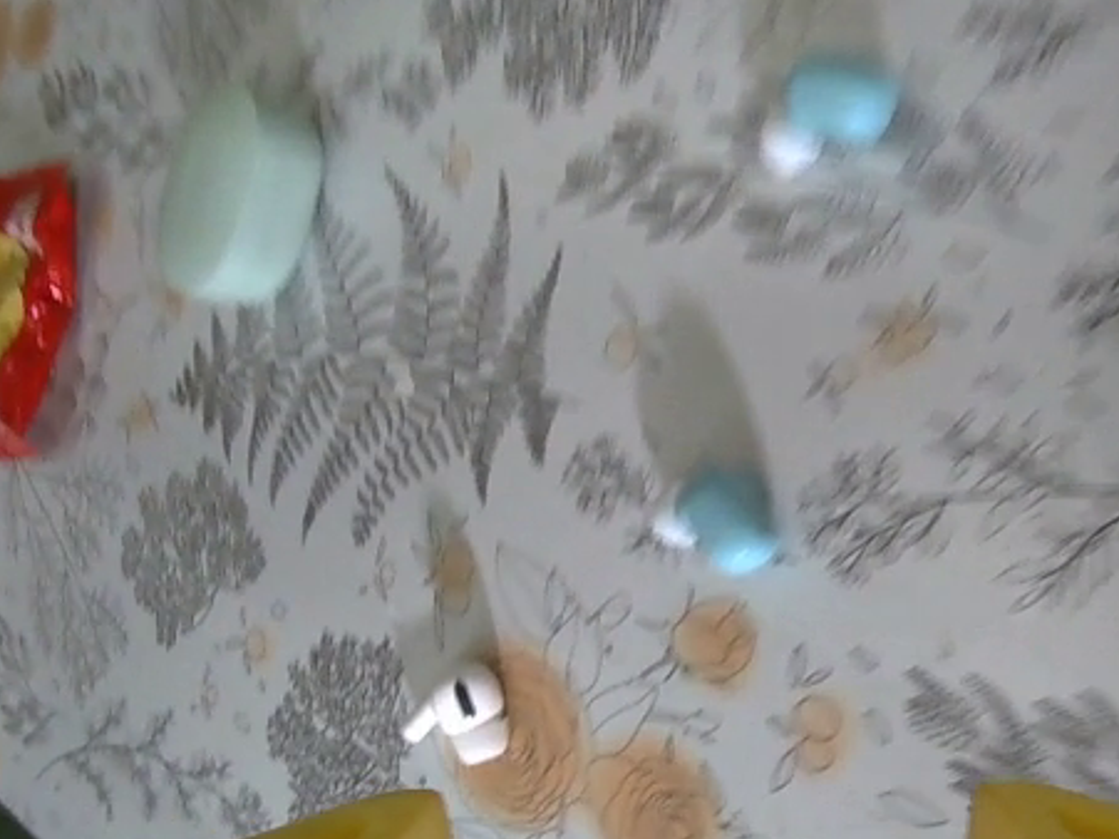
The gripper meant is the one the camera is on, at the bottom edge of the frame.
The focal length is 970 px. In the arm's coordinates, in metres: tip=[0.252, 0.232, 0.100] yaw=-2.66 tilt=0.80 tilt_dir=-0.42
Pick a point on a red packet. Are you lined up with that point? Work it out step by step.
Red packet: pixel (11, 269)
Going straight down, the gripper lands at: (976, 738)
Offset right in the image ≈ -0.320 m
Offset up in the image ≈ 0.145 m
Image right, in the arm's axes = (cos(yaw), sin(yaw)) = (cos(-2.66), sin(-2.66)) = (-0.886, -0.463)
Image up, in the arm's axes = (-sin(yaw), cos(yaw)) = (0.463, -0.886)
Move = offset right * image right + offset up * image up = -0.320 * (-0.886, -0.463) + 0.145 * (0.463, -0.886) = (0.351, 0.020) m
Target = tip + move = (0.252, 0.232) + (0.351, 0.020) = (0.603, 0.252) m
Length of the move = sqrt(0.351^2 + 0.020^2) = 0.352 m
Lined up (within 0.02 m)? 0.352 >= 0.02, so no
